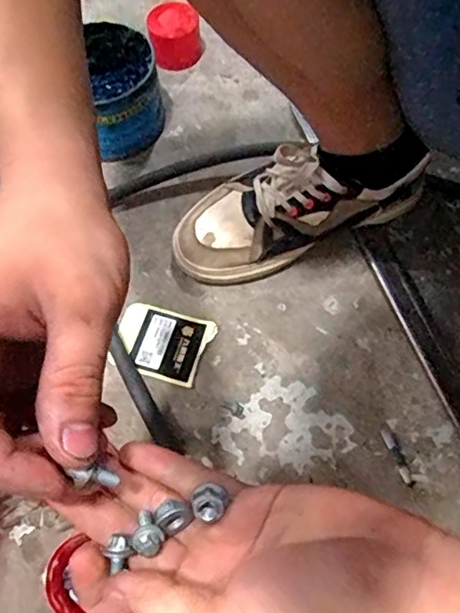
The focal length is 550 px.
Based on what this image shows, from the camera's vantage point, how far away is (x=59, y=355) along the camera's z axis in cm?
19.3

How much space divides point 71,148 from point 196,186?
1.356 ft

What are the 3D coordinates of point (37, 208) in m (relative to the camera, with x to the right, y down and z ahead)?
(-0.072, -0.037, 0.206)

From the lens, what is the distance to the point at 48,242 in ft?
0.65

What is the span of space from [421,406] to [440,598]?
368mm

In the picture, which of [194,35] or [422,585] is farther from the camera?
[194,35]

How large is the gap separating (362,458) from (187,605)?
1.143 ft

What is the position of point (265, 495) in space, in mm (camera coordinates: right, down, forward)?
(15, 79, 227)

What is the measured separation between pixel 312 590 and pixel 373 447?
353 mm

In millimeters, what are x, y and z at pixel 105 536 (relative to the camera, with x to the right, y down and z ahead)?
(-51, 95, 223)

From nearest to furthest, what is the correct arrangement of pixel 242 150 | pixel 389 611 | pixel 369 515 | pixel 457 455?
1. pixel 389 611
2. pixel 369 515
3. pixel 457 455
4. pixel 242 150

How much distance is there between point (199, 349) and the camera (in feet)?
1.79

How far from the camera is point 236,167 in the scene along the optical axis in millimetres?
638

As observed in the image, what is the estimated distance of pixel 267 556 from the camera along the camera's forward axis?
0.589 feet

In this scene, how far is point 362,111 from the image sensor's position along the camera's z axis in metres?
0.43

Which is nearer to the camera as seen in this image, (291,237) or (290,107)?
(291,237)

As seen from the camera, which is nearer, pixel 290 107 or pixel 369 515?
pixel 369 515

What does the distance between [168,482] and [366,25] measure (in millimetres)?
282

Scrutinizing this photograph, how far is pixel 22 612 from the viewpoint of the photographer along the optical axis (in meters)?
0.44

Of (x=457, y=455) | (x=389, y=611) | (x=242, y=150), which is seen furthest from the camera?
(x=242, y=150)

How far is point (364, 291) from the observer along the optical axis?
57.5cm

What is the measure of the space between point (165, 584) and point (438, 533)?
9.8 centimetres

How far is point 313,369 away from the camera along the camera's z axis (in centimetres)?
53.8
